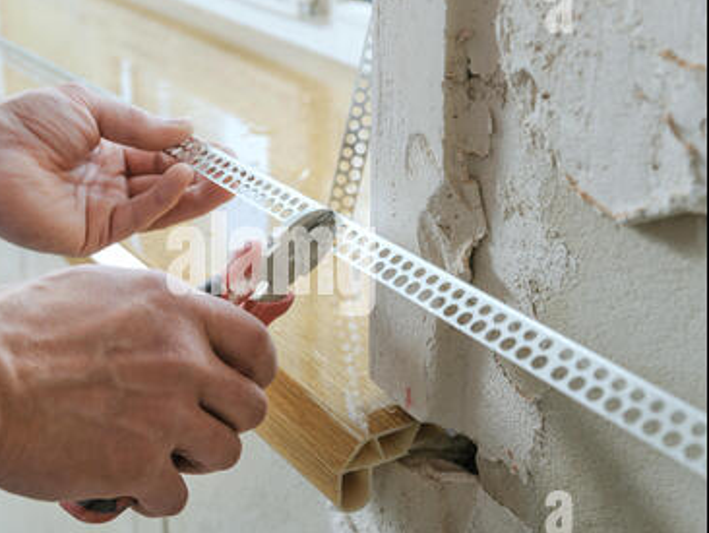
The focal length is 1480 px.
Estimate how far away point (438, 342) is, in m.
0.813
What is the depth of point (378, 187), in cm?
83.4
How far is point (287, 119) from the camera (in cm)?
119.4
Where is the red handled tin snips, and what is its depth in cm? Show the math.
Location: (252, 295)
Opposite edges: (82, 520), (322, 210)
Size in the image = √((322 − 82)² + (520 − 210)²) = 392 px
Real size ≈ 22.0 cm
Depth = focal length × real size / size in the image = 1480 × 22.0 / 392 = 83.1 cm
